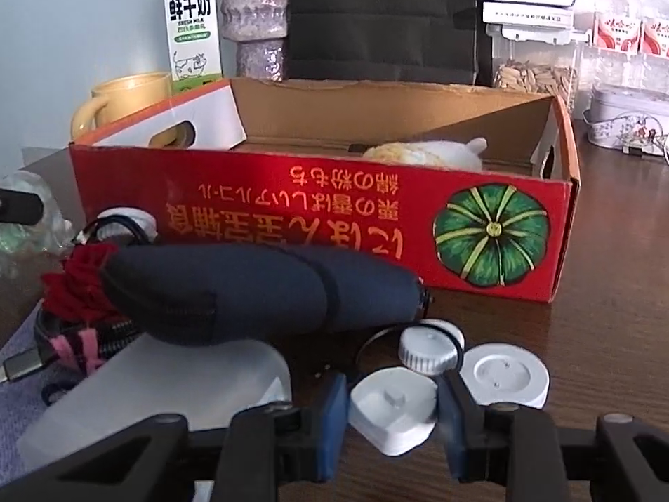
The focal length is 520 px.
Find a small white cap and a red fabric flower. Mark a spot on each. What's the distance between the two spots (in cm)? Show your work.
Small white cap: pixel (427, 350), depth: about 22.7 cm
Red fabric flower: pixel (72, 293), depth: about 22.1 cm
Difference across the image: about 17.3 cm
Depth difference = 22.7 - 22.1 = 0.6 cm
Straight-line distance = sqrt(difference across the image^2 + depth difference^2) = sqrt(17.3^2 + 0.6^2) = 17.3 cm
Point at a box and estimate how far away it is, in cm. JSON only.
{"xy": [271, 167], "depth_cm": 27.4}
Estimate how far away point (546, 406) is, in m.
0.209
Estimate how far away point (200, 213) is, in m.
0.304
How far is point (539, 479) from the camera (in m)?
0.070
